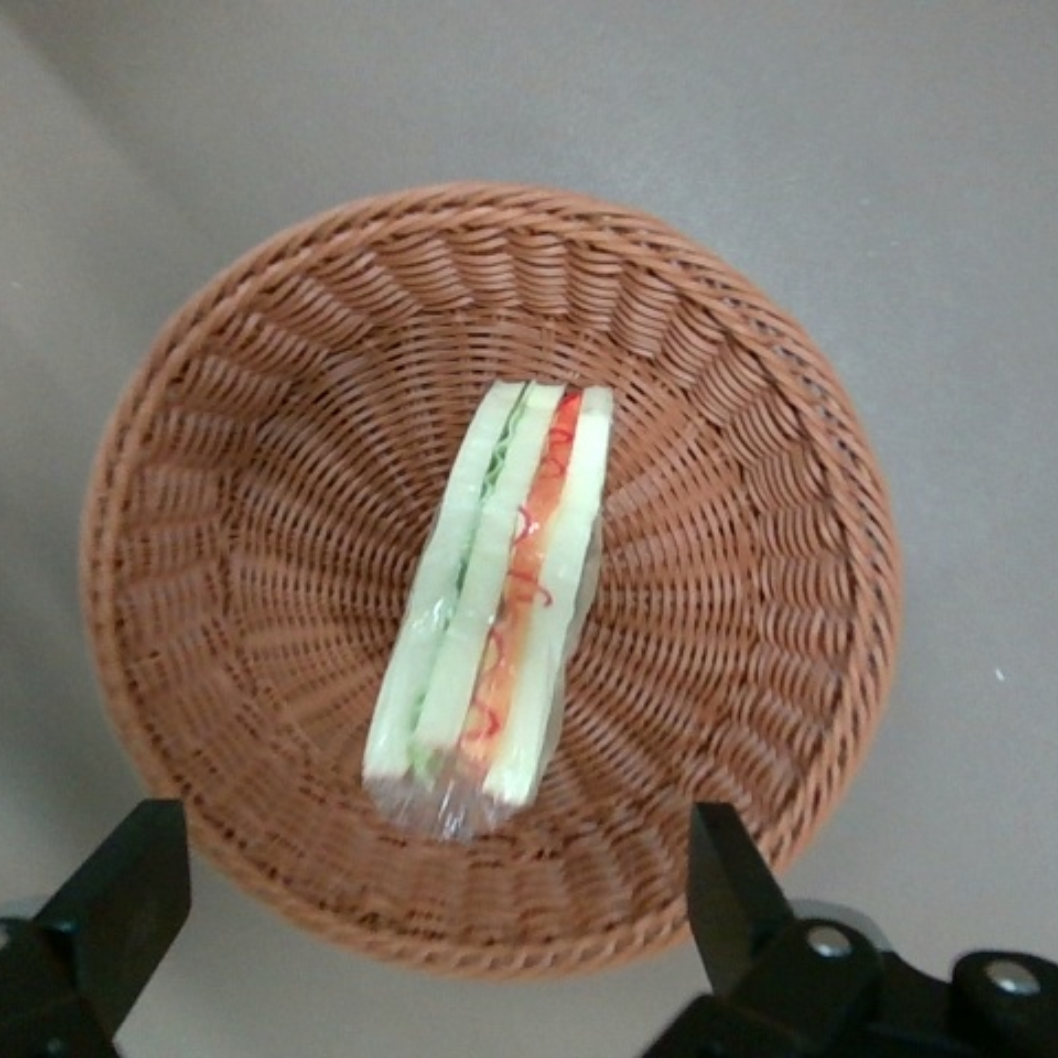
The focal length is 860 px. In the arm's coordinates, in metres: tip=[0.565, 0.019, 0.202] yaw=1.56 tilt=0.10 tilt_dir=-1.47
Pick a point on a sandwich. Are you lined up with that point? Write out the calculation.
Sandwich: at (499, 607)
Spot straight below the gripper: (494, 671)
Error right in the picture ≈ 0.000 m
Error up in the picture ≈ 0.015 m
Picture right, in the arm's axes = (cos(yaw), sin(yaw)) = (cos(1.56), sin(1.56)) = (0.011, 1.000)
Picture up, in the arm's axes = (-sin(yaw), cos(yaw)) = (-1.000, 0.011)
Move = error right * picture right + error up * picture up = 0.000 * (0.011, 1.000) + 0.015 * (-1.000, 0.011) = (-0.015, 0.000) m
Goal = tip + move = (0.565, 0.019) + (-0.015, 0.000) = (0.550, 0.019) m
Length of the move = sqrt((-0.015)^2 + 0.000^2) = 0.015 m
Lined up (within 0.02 m)? 0.015 < 0.02, so yes
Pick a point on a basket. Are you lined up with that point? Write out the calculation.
Basket: at (239, 554)
Spot straight below the gripper: (494, 671)
Error right in the picture ≈ -0.117 m
Error up in the picture ≈ 0.014 m
Picture right, in the arm's axes = (cos(yaw), sin(yaw)) = (cos(1.56), sin(1.56)) = (0.011, 1.000)
Picture up, in the arm's axes = (-sin(yaw), cos(yaw)) = (-1.000, 0.011)
Move = error right * picture right + error up * picture up = -0.117 * (0.011, 1.000) + 0.014 * (-1.000, 0.011) = (-0.015, -0.117) m
Goal = tip + move = (0.565, 0.019) + (-0.015, -0.117) = (0.550, -0.098) m
Length of the move = sqrt((-0.015)^2 + (-0.117)^2) = 0.118 m
Lined up (within 0.02 m)? 0.118 >= 0.02, so no
